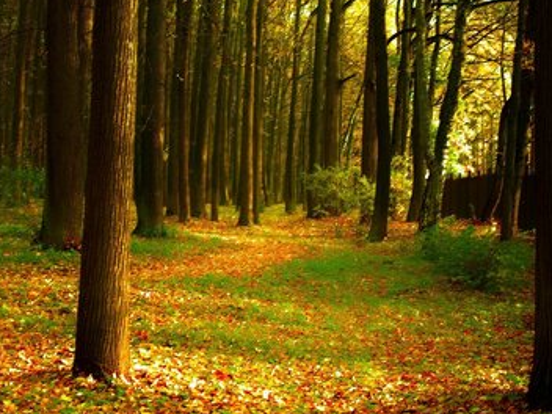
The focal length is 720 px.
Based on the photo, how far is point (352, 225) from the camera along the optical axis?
26820 mm

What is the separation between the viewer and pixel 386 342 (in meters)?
10.8

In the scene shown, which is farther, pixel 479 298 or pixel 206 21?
pixel 206 21

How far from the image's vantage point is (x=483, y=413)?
6779mm

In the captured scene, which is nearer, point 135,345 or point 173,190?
point 135,345

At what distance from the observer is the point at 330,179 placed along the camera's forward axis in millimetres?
29035

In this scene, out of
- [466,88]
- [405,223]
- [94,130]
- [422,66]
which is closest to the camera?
[94,130]

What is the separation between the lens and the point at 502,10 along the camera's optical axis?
28.7 m

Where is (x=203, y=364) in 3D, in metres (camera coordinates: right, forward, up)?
(-0.86, 8.50, -1.85)

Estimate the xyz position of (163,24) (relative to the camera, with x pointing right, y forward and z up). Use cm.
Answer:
(-304, 1935, 495)

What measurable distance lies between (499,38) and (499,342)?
62.8ft

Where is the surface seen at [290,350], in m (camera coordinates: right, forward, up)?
(0.20, 9.78, -1.93)

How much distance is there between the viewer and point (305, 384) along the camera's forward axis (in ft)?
27.2

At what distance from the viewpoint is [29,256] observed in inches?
547

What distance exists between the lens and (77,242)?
14906mm

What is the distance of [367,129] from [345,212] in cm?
381

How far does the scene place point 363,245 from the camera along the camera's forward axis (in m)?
21.4

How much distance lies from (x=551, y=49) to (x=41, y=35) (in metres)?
28.6

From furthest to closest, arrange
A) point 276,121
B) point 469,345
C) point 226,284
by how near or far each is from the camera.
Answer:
point 276,121, point 226,284, point 469,345

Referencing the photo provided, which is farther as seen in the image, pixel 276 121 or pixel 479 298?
pixel 276 121

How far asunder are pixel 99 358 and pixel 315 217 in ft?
78.4

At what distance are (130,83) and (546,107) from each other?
12.4 ft

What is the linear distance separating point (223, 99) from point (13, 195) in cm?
965
